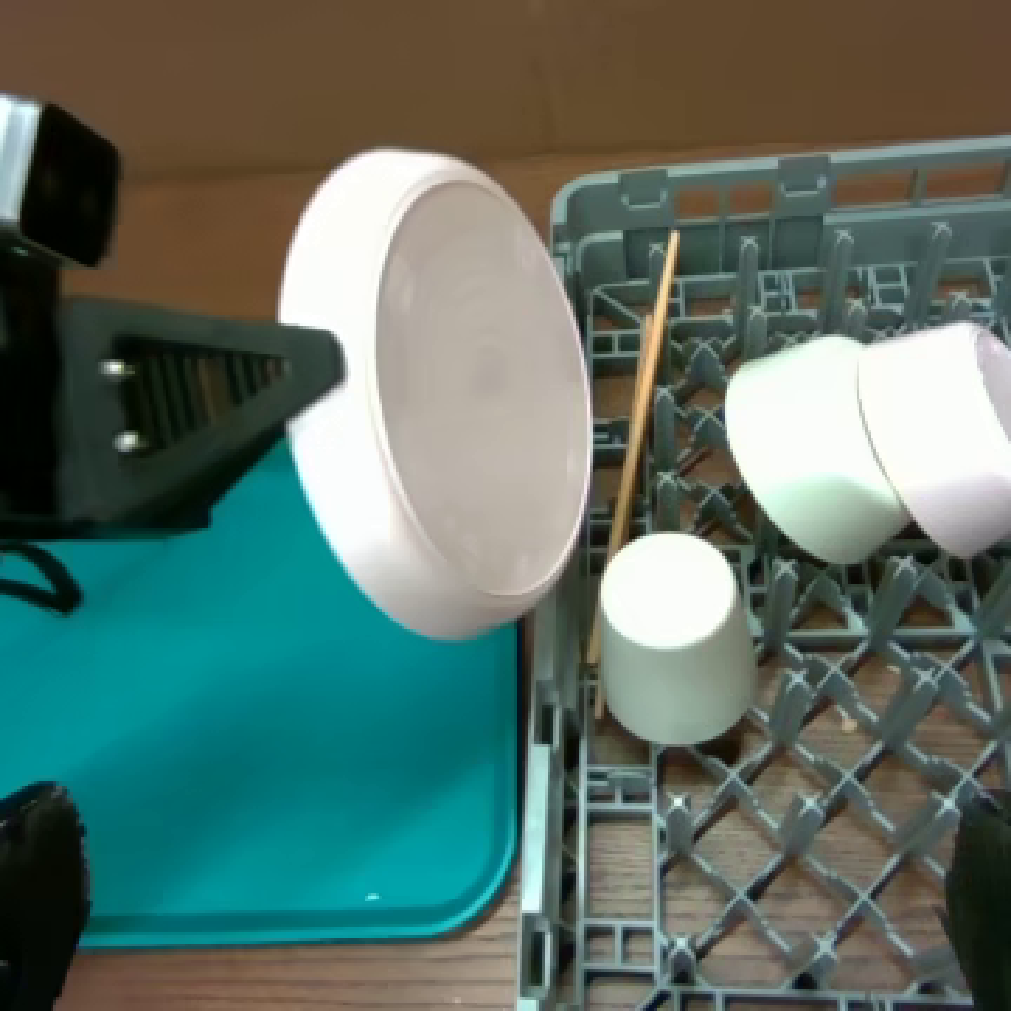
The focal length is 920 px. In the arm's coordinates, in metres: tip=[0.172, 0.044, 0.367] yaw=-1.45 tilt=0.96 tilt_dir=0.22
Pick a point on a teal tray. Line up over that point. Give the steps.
Teal tray: pixel (276, 742)
Spot straight below the gripper: (639, 987)
Offset right in the image ≈ -0.194 m
Offset up in the image ≈ 0.122 m
Image right, in the arm's axes = (cos(yaw), sin(yaw)) = (cos(-1.45), sin(-1.45)) = (0.121, -0.993)
Image up, in the arm's axes = (-sin(yaw), cos(yaw)) = (0.993, 0.121)
Move = offset right × image right + offset up × image up = -0.194 × (0.121, -0.993) + 0.122 × (0.993, 0.121) = (0.098, 0.207) m
Goal = tip + move = (0.172, 0.044) + (0.098, 0.207) = (0.270, 0.251) m
Distance to move = √(0.098² + 0.207²) = 0.229 m
Already lined up (within 0.02 m)? 0.229 ≥ 0.02, so no
